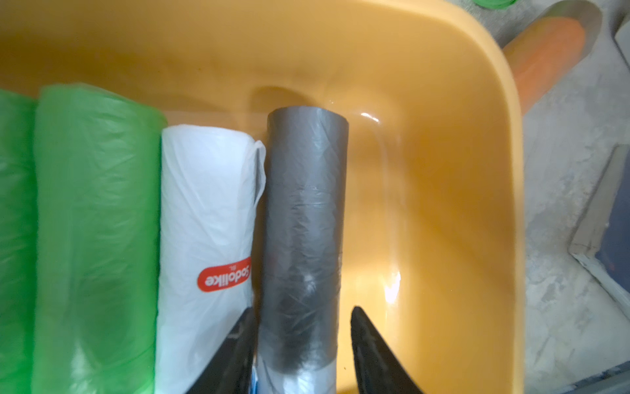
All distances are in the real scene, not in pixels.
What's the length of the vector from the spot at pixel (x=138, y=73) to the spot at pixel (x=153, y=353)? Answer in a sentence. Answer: A string stretched from the spot at pixel (x=138, y=73) to the spot at pixel (x=153, y=353) would measure 12.7cm.
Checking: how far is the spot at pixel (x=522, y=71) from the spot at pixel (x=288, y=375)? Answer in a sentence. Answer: As the crow flies, the spot at pixel (x=522, y=71) to the spot at pixel (x=288, y=375) is 23.1cm.
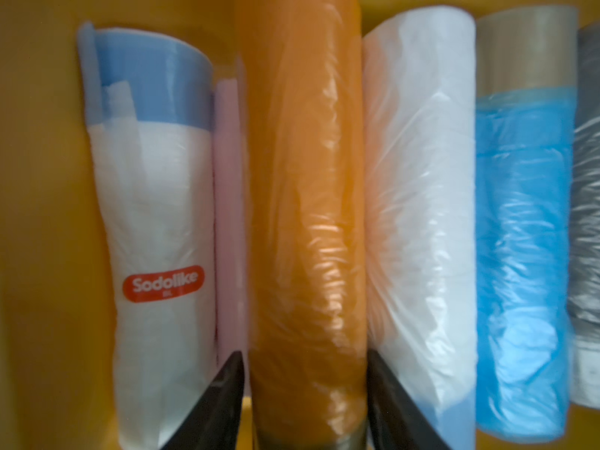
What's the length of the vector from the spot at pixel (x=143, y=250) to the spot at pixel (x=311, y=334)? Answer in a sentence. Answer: A string stretched from the spot at pixel (x=143, y=250) to the spot at pixel (x=311, y=334) would measure 6.6cm.
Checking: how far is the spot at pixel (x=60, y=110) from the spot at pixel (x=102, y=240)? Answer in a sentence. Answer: As the crow flies, the spot at pixel (x=60, y=110) to the spot at pixel (x=102, y=240) is 4.3cm.
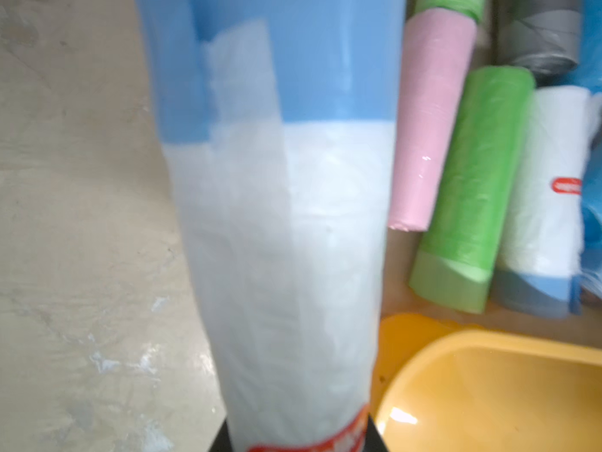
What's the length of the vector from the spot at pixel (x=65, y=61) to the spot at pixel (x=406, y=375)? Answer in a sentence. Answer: A string stretched from the spot at pixel (x=65, y=61) to the spot at pixel (x=406, y=375) would measure 25.5cm.
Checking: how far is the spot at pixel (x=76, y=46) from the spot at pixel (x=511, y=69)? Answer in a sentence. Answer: As the crow flies, the spot at pixel (x=76, y=46) to the spot at pixel (x=511, y=69) is 27.0cm.
